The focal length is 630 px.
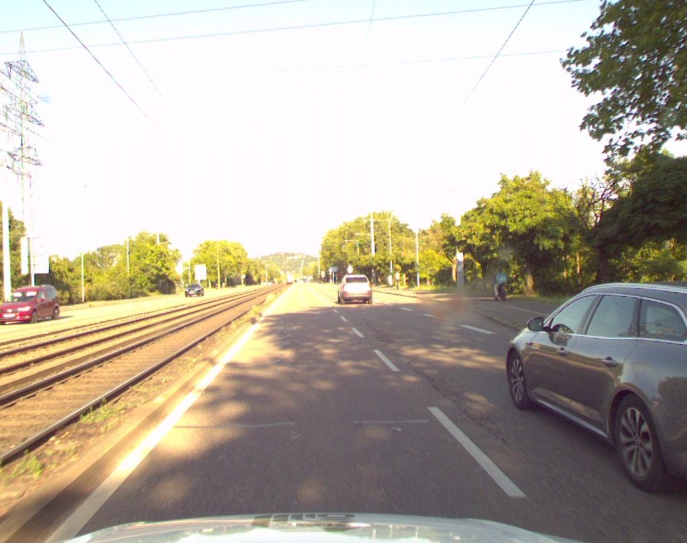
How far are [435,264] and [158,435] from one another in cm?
6937

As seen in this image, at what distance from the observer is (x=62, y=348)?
1721cm

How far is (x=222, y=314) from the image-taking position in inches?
1260

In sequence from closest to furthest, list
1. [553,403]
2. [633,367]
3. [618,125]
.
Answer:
[633,367], [553,403], [618,125]

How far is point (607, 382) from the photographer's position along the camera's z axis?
507 centimetres

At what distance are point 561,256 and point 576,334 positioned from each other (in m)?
27.6

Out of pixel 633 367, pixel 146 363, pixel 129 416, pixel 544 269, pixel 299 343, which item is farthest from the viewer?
pixel 544 269

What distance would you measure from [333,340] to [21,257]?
49.0m

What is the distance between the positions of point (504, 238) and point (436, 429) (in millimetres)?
26614

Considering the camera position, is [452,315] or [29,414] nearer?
[29,414]

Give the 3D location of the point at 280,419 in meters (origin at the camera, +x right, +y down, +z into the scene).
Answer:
(-0.75, 1.64, 6.97)

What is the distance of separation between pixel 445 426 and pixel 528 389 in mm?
1048

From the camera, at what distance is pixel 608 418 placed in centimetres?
505

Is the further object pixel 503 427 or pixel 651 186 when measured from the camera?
pixel 651 186

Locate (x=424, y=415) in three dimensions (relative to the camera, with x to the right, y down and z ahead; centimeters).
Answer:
(87, 160, 715)

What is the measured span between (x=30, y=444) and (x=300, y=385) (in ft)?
12.6

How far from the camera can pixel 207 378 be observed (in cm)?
993

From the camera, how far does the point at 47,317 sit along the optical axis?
100.0 feet

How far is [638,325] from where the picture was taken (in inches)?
196

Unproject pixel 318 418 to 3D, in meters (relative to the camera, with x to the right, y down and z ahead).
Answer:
(-0.32, 1.62, 7.02)

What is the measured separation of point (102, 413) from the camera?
307 inches

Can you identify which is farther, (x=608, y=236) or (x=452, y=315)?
(x=452, y=315)

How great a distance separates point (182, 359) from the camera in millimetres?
13329
